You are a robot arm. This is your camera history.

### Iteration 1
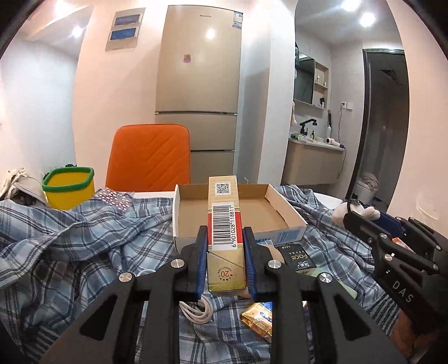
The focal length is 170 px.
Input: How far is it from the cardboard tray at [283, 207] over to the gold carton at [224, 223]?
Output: Approximately 297mm.
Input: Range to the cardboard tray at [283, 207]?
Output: Roughly 376mm.
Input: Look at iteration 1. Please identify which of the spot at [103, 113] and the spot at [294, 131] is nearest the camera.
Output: Looks like the spot at [103, 113].

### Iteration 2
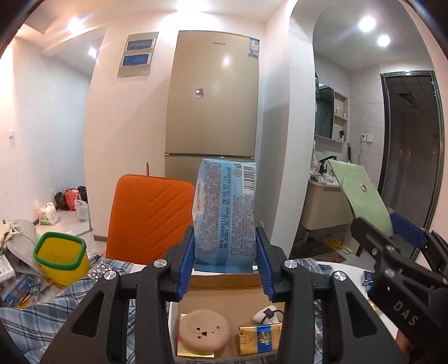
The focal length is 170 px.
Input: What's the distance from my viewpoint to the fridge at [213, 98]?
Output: It's 863mm away.

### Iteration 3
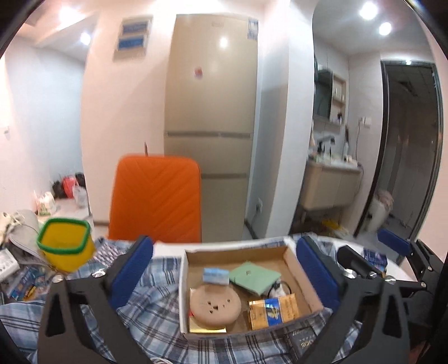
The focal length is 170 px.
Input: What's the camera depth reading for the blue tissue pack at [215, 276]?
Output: It's 246mm away.
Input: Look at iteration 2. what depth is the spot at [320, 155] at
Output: Depth: 1627mm.

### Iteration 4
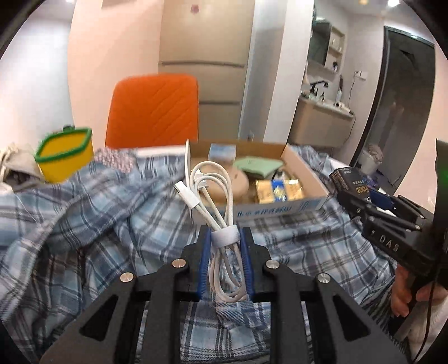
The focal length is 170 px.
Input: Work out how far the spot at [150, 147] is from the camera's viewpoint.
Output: 588mm.
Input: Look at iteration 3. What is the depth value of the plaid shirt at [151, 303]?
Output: About 240mm.
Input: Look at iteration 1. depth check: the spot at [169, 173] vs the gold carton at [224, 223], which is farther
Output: The spot at [169, 173], I'd say.
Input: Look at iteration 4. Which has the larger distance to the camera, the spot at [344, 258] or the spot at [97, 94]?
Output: the spot at [97, 94]
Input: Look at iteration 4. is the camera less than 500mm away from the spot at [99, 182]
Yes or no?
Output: yes
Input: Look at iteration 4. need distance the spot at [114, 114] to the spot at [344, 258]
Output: Around 782mm.
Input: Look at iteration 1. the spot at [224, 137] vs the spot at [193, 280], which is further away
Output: It's the spot at [224, 137].
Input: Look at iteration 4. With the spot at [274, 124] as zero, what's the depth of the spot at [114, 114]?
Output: Estimated -706mm.
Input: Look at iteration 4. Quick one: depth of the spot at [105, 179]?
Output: Around 240mm.
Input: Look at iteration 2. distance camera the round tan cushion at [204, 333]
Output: About 192mm from the camera.
